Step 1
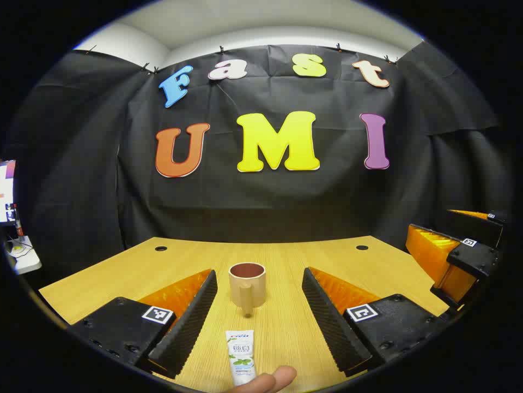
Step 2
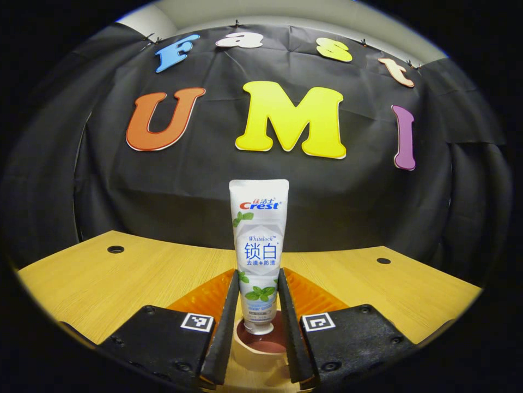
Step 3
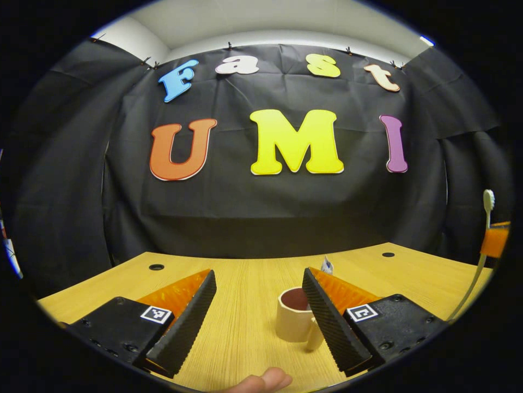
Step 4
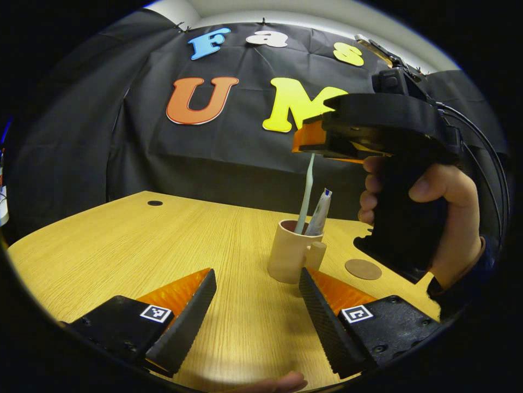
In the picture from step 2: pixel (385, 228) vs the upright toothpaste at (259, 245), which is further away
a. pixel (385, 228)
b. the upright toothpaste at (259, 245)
a. pixel (385, 228)
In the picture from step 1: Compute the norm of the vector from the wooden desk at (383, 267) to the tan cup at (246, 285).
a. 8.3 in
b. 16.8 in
b. 16.8 in
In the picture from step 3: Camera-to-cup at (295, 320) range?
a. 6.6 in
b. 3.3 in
a. 6.6 in
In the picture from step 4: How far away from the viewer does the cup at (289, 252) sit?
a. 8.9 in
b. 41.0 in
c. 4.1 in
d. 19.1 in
a. 8.9 in
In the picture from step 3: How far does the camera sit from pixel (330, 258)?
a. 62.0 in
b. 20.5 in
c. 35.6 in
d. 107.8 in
b. 20.5 in
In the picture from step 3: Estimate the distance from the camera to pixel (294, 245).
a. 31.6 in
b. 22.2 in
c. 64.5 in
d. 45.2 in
b. 22.2 in
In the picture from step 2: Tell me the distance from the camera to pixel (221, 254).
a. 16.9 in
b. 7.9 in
a. 16.9 in
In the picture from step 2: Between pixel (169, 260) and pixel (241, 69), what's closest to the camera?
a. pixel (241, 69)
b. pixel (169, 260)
b. pixel (169, 260)
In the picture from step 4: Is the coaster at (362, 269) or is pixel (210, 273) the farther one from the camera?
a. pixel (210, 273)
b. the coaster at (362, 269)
b. the coaster at (362, 269)
